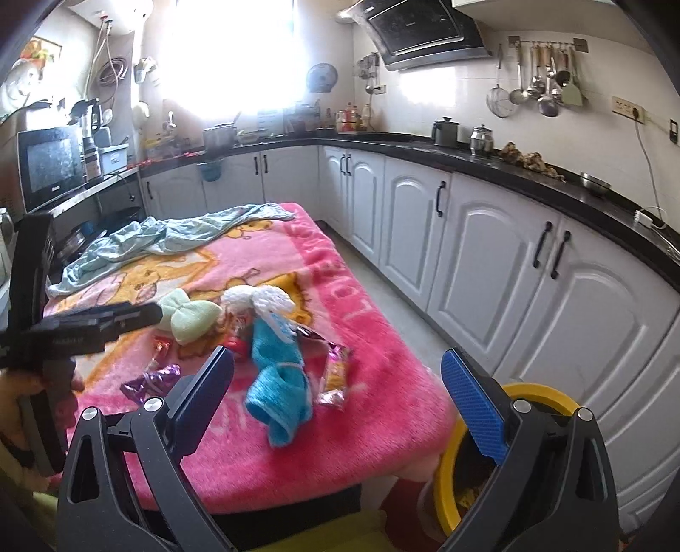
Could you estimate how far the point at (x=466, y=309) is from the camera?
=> 82.8 cm.
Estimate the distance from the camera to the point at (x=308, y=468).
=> 18.8 cm.
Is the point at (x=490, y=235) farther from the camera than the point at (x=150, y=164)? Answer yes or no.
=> No.
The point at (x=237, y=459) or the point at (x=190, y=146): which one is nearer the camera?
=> The point at (x=237, y=459).
